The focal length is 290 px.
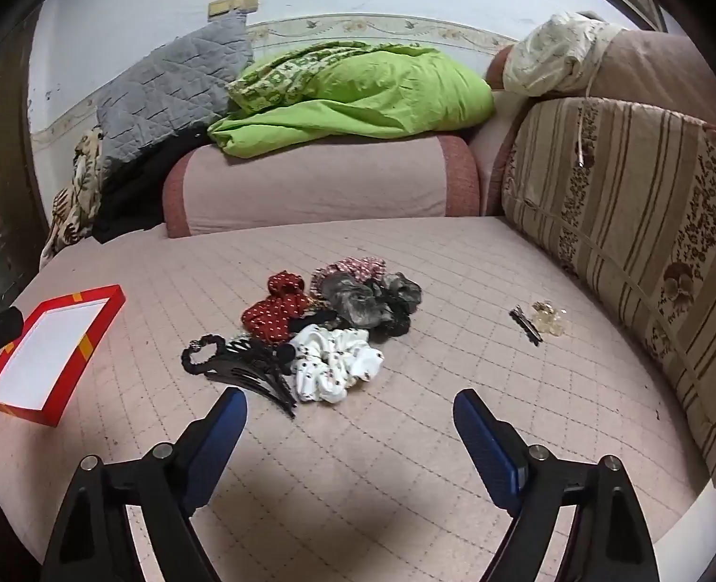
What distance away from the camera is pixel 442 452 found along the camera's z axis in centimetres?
19.0

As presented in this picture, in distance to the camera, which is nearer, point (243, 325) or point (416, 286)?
point (416, 286)

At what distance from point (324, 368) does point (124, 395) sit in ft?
0.75

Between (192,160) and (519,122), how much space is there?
804mm

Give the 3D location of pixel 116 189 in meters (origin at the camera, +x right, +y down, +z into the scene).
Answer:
(-0.712, -0.322, 0.604)

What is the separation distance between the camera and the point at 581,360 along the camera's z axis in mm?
252

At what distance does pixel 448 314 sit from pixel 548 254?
0.33 metres

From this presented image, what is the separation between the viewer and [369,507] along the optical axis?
0.517 ft

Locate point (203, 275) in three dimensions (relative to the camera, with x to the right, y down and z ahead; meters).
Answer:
(-0.251, -0.028, 0.427)

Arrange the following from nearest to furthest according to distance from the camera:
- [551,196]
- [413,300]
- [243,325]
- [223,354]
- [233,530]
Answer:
[233,530] → [223,354] → [413,300] → [243,325] → [551,196]

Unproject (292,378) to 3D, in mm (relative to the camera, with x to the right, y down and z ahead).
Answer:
(-61, 81, 259)

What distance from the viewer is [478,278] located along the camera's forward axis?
1.321 ft

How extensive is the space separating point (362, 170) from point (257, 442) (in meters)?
0.57

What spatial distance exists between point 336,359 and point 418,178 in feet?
1.69

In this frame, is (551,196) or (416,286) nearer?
(416,286)

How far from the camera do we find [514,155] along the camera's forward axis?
1.817ft

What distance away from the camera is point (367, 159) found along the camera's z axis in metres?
0.60

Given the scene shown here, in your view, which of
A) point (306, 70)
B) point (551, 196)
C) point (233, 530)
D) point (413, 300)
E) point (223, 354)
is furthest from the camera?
point (306, 70)

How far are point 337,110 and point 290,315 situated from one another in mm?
507

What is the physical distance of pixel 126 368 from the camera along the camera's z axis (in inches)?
10.05

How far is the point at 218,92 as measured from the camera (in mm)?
591

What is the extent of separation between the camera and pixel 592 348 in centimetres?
26.6

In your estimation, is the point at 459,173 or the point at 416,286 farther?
the point at 459,173
